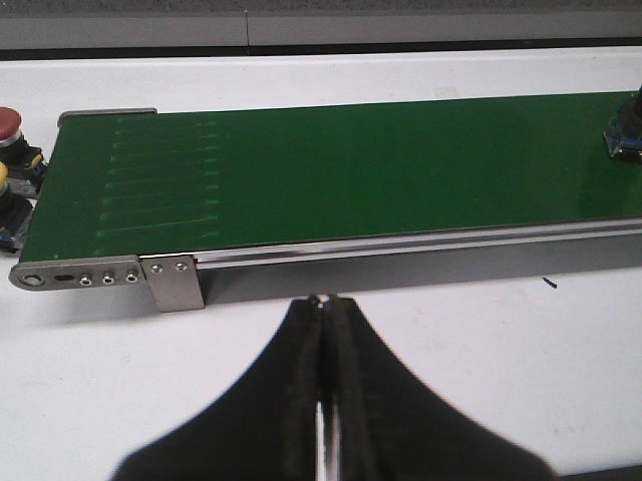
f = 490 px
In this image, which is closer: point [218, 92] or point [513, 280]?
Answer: point [513, 280]
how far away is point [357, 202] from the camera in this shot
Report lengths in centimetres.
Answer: 36.8
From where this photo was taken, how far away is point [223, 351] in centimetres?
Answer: 36.3
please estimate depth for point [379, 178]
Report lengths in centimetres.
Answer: 38.5
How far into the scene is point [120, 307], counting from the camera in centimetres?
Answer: 38.1
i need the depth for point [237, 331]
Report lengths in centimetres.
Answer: 37.4
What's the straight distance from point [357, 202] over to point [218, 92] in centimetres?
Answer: 27.0
